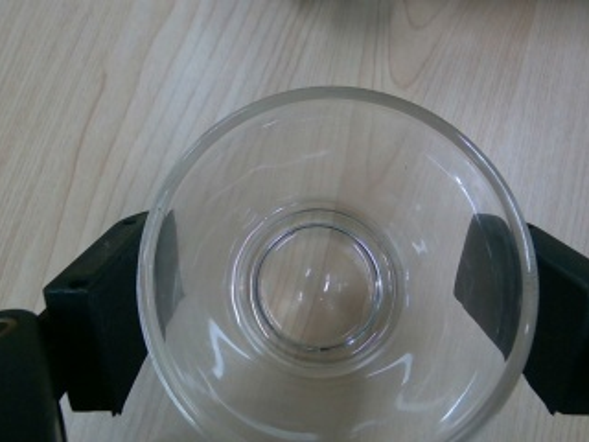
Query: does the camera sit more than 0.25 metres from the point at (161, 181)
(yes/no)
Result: No
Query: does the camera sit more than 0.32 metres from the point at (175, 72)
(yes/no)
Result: No
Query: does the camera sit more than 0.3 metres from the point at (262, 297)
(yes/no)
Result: No
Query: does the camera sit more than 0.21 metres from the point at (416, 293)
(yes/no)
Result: No
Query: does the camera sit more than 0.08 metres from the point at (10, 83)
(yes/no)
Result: Yes
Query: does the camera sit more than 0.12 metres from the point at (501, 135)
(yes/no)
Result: Yes
